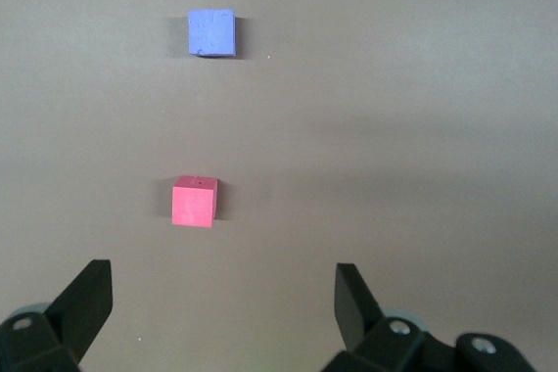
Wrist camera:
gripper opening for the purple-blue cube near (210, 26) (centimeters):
6.1
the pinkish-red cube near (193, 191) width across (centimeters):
6.3
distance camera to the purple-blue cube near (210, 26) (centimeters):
51.5
